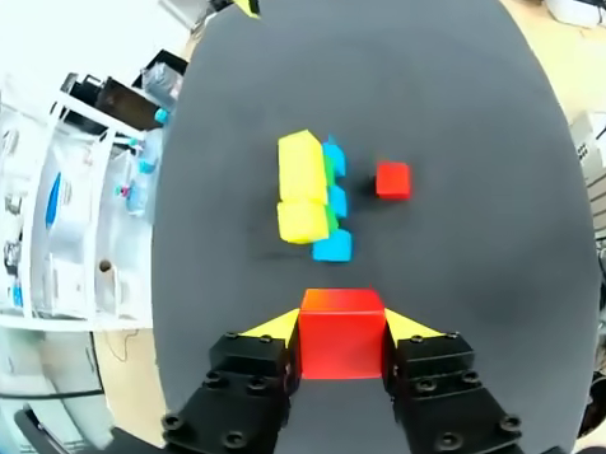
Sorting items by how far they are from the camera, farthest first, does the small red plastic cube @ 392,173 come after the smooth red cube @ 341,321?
No

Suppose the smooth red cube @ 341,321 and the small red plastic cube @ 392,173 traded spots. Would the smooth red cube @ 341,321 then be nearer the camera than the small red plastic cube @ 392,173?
No

